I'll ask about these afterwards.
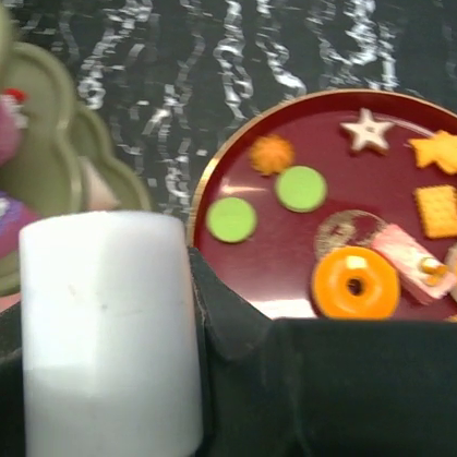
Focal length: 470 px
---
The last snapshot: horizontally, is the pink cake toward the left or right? right
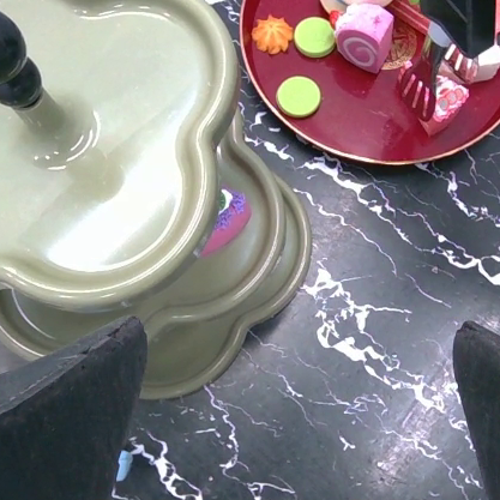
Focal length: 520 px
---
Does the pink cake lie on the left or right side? right
